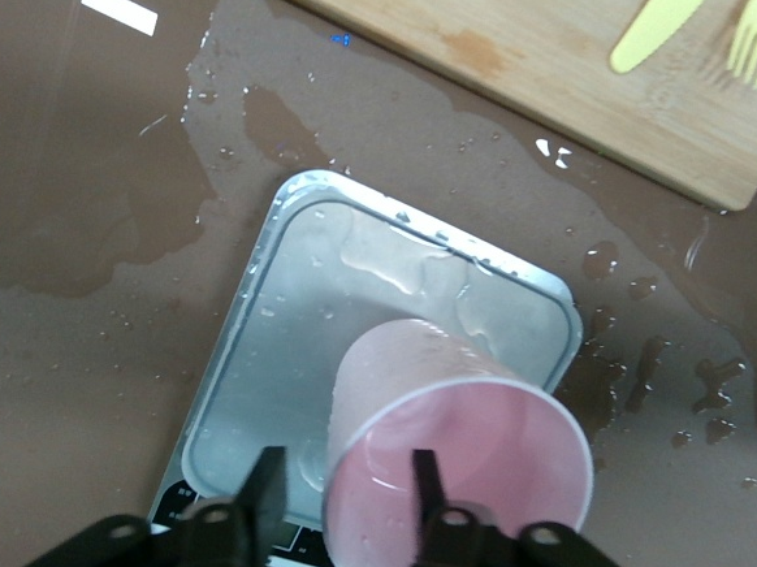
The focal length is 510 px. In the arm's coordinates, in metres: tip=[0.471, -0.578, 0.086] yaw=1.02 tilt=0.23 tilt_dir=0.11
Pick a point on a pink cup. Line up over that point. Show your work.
Pink cup: pixel (415, 389)
Going straight down, the gripper lands at: (348, 495)
Error right in the picture ~ 0.017 m
Error up in the picture ~ 0.048 m
Picture right, in the arm's axes = (cos(yaw), sin(yaw)) = (cos(1.02), sin(1.02)) = (0.523, 0.852)
Picture up, in the arm's axes = (-sin(yaw), cos(yaw)) = (-0.852, 0.523)
Move = error right * picture right + error up * picture up = 0.017 * (0.523, 0.852) + 0.048 * (-0.852, 0.523) = (-0.032, 0.040) m
Goal = tip + move = (0.471, -0.578) + (-0.032, 0.040) = (0.439, -0.538) m
Distance to move = sqrt((-0.032)**2 + 0.040**2) = 0.051 m
Lined up before the move (within 0.02 m)? 0.051 >= 0.02, so no
